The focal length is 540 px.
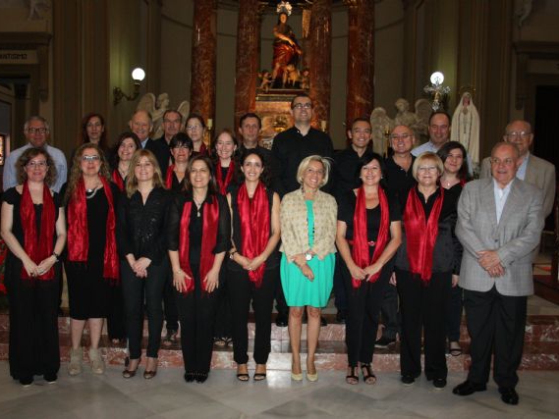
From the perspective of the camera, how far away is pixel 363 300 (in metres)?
3.99

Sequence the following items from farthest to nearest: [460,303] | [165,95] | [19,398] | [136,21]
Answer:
[136,21] → [165,95] → [460,303] → [19,398]

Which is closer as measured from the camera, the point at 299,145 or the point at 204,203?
the point at 204,203

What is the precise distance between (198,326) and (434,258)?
1.80 meters

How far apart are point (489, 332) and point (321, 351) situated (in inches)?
52.3

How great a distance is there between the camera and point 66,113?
36.5ft

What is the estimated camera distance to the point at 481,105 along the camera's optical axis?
36.1 feet

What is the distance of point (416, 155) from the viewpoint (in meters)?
5.00

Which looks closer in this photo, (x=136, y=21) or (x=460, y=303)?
(x=460, y=303)

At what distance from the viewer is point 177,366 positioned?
172 inches

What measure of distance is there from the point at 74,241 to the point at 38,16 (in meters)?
9.06

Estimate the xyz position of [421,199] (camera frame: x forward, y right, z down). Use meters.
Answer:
(4.00, 1.05, -0.07)

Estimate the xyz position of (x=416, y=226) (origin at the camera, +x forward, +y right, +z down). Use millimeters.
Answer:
(3952, 999, 122)

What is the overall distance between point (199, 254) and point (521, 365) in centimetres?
284

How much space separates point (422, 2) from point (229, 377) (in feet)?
41.0

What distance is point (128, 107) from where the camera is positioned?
1306cm

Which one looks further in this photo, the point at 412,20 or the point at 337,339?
the point at 412,20

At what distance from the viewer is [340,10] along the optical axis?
625 inches

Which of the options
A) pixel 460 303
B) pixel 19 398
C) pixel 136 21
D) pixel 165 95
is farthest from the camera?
pixel 136 21

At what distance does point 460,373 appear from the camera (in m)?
4.37

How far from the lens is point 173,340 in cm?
458

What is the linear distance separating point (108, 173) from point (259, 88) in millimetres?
8850

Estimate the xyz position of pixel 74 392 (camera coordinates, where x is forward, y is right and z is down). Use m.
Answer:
(3.83, -1.47, 1.31)
